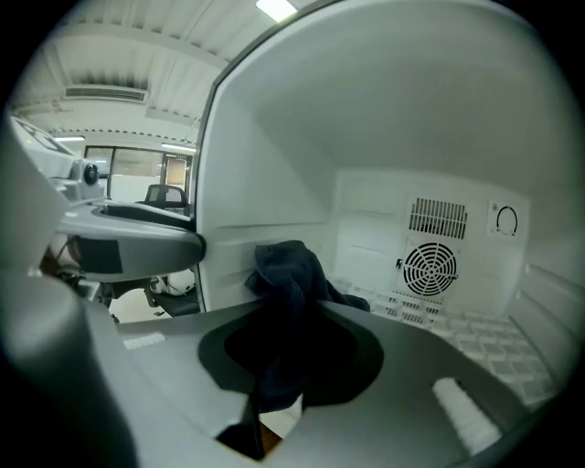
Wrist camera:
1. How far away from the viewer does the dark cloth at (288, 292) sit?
Approximately 9.5cm.
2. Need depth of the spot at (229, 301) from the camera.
Approximately 12.2cm.
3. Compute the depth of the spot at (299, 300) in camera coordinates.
Approximately 9.2cm.
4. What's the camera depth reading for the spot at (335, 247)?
Approximately 24.1cm.
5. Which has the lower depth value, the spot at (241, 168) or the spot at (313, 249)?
The spot at (241, 168).
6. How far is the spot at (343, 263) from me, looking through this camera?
Approximately 23.6cm.
